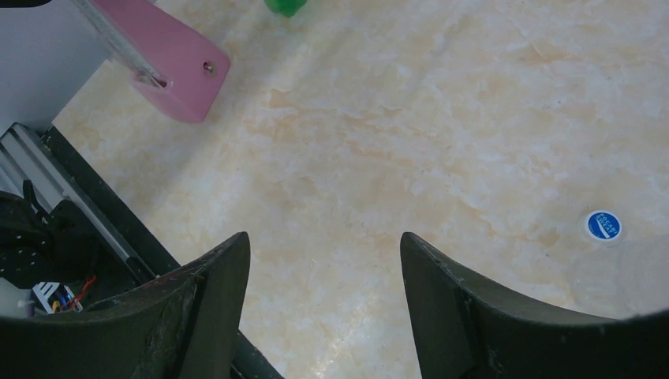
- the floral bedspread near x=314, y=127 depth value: No floral bedspread visible
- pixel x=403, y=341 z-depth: 335 millimetres
